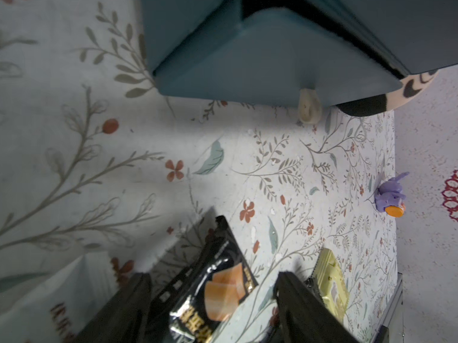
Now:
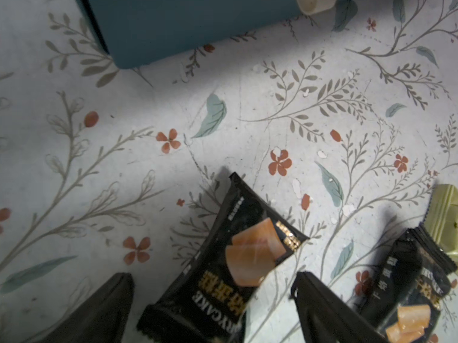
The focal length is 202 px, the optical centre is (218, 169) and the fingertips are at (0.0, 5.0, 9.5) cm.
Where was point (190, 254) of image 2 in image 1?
[165, 281]
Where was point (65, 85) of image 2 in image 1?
[94, 81]
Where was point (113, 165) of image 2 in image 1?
[118, 180]
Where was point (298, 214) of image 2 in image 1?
[250, 255]
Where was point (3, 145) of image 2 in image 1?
out of view
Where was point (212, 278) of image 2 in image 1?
[189, 309]
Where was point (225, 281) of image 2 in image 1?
[199, 313]
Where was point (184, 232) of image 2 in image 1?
[165, 259]
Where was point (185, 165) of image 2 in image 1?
[182, 197]
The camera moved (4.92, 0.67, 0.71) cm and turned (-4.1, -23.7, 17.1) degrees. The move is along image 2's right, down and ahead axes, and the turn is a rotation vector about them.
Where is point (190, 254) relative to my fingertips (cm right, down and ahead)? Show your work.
Match in image 1: (165, 281)
Lens distortion: small
Corrected for the turn = (165, 281) rotated by (4.1, 23.7, -17.1) degrees = (282, 262)
Disparity in x = 282 - 190 = 92 px
Pixels from centre = 282 - 218 = 64 px
Depth = (focal length · move right - pixels from centre · move ahead) / disparity = (202 · 4.92 - 64 · 0.71) / 92 = (993.84 - 45.44) / 92 = 948.4 / 92 = 10.3 cm
Right of the camera ≈ -1.5 cm
Down from the camera ≈ 4.1 cm
Offset = (right, down, depth) - fingertips = (-1.5, 4.1, 10.3) - (0.0, 5.0, 9.5) = (-1.5, -0.9, 0.8) cm
Would closing now pinch that exact spot? maybe
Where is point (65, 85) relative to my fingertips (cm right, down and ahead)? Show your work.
Match in image 1: (94, 81)
Lens distortion: small
Corrected for the turn = (94, 81) rotated by (4.1, 23.7, -17.1) degrees = (169, 103)
Disparity in x = 169 - 65 = 104 px
Pixels from centre = 169 - 218 = -49 px
Depth = (focal length · move right - pixels from centre · move ahead) / disparity = (202 · 4.92 - (-49) · 0.71) / 104 = (993.84 - (-34.79)) / 104 = 1028.63 / 104 = 9.9 cm
Right of the camera ≈ -7.5 cm
Down from the camera ≈ -3.9 cm
Offset = (right, down, depth) - fingertips = (-7.5, -3.9, 9.9) - (0.0, 5.0, 9.5) = (-7.5, -8.9, 0.4) cm
Would closing now pinch that exact spot? no
